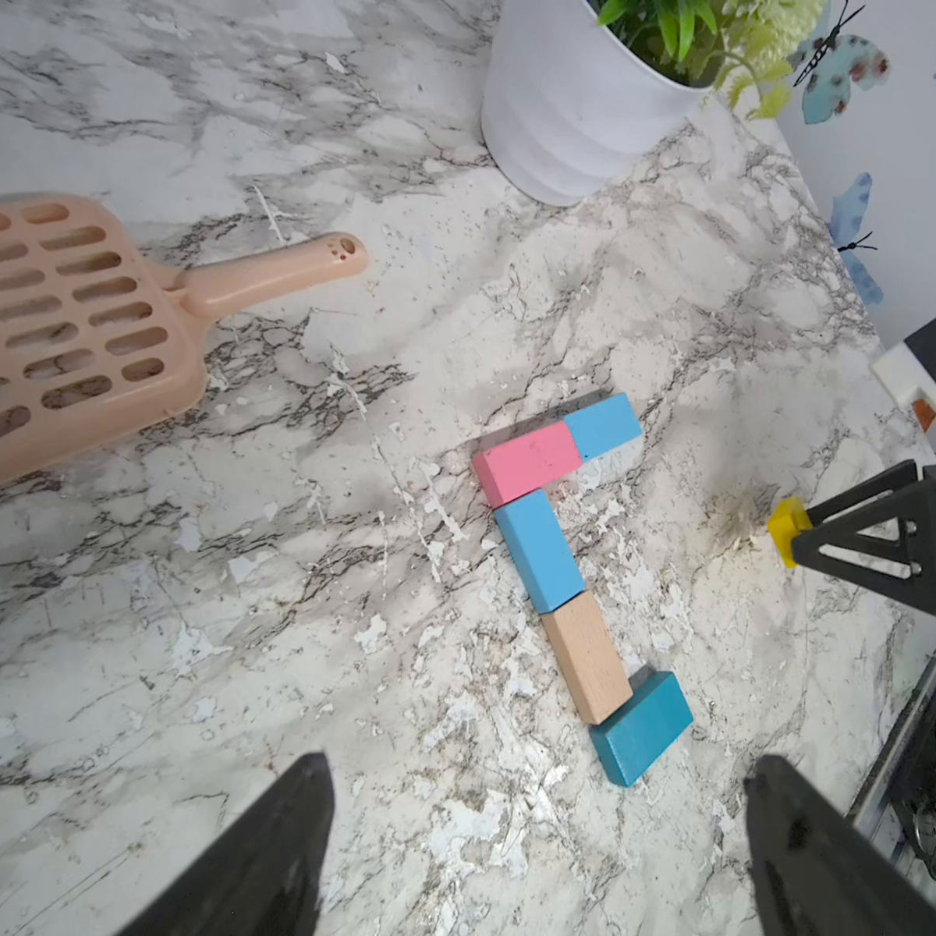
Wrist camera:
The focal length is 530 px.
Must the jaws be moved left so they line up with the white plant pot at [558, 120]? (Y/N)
N
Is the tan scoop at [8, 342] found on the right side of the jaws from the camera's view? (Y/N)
N
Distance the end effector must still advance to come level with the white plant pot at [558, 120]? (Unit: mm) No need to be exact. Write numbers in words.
two hundred ninety-eight millimetres
